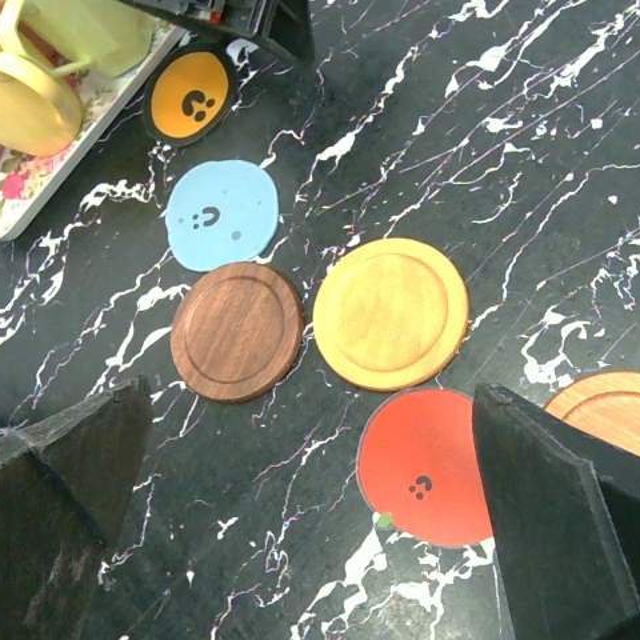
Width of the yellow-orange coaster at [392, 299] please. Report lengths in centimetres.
8.9 centimeters
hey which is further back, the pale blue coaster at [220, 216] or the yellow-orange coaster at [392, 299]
the pale blue coaster
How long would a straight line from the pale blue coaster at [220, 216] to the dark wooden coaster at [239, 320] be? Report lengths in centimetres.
8.0 centimeters
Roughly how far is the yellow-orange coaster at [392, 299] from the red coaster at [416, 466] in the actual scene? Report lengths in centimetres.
9.3 centimeters
